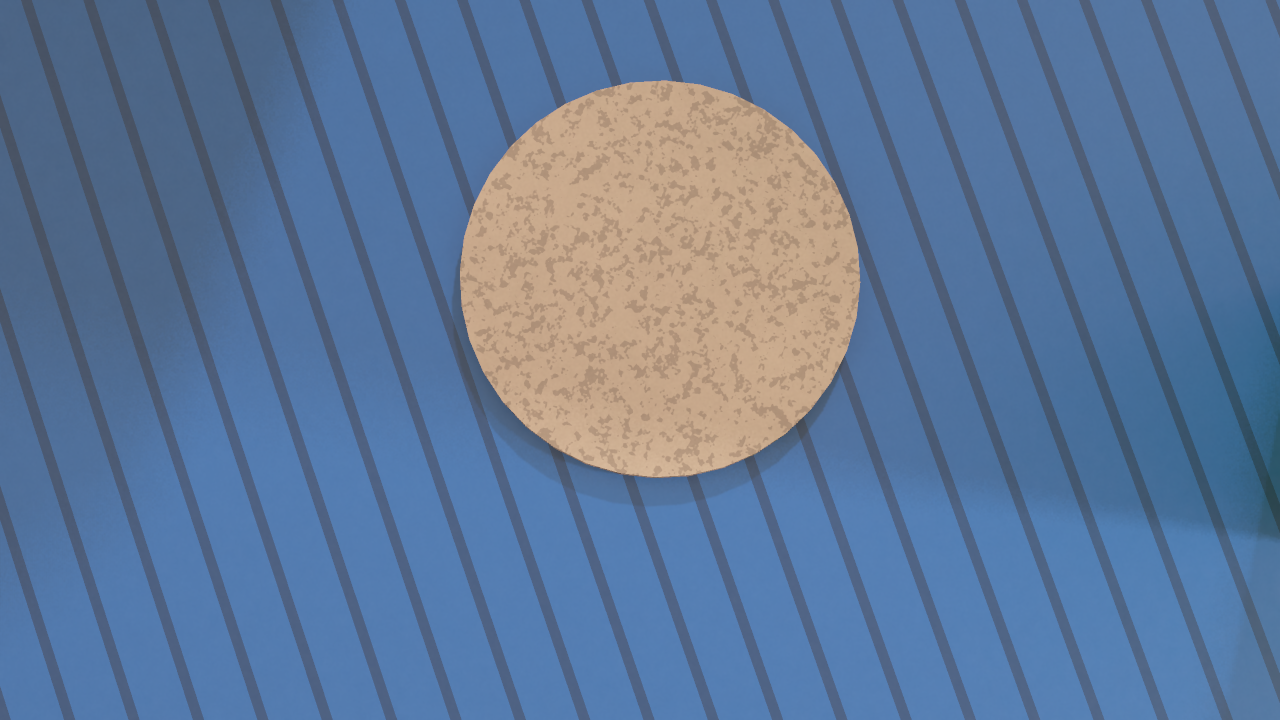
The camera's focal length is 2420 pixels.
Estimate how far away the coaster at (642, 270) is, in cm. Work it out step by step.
Actual size: about 8.7 cm
Opposite edges: (481, 190), (837, 368)
Apparent size = sqrt((837 - 481)^2 + (368 - 190)^2) = 398 px
Distance = focal length * actual size / apparent size = 2420 * 8.7 / 398 = 52.9 cm
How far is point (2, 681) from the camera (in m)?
0.523
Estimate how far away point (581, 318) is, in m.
0.528
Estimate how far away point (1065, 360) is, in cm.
53.1
